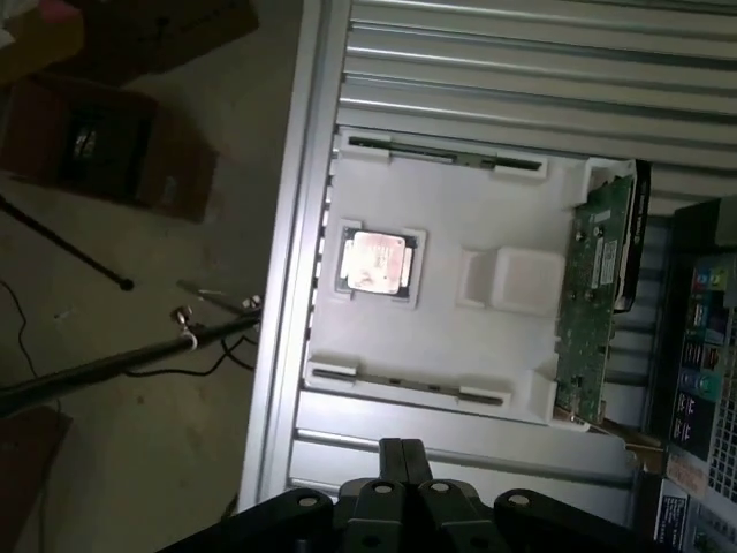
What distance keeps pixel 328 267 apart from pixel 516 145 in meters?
0.17

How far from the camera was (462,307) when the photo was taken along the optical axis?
33.2 centimetres

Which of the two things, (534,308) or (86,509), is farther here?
(86,509)

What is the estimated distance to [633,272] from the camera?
10.19 inches

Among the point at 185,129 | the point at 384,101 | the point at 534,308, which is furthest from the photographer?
the point at 185,129

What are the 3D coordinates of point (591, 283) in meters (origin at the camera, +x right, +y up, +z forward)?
(0.140, -0.001, 0.283)

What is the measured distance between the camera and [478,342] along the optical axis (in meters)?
0.33

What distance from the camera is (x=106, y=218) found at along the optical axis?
125.8 centimetres

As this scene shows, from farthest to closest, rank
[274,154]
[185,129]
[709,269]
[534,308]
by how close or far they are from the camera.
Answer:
[274,154], [185,129], [709,269], [534,308]

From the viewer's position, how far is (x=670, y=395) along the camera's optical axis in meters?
0.31

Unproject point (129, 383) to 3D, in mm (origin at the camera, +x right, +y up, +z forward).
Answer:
(-659, -280, 1245)

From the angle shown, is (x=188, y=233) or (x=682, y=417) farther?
(x=188, y=233)

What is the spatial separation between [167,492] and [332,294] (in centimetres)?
118.0

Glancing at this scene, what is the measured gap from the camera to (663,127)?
33.4cm

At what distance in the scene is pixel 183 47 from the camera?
1197 mm

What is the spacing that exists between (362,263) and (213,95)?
44.28 inches

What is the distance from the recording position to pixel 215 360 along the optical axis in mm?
1217

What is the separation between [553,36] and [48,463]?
5.119ft

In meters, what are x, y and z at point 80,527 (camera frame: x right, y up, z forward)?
(-0.810, -0.691, 1.262)

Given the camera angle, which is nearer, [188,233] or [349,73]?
[349,73]

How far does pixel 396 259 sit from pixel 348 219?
0.153 feet

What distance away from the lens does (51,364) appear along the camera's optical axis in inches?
49.71

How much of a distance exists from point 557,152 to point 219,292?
1041 mm
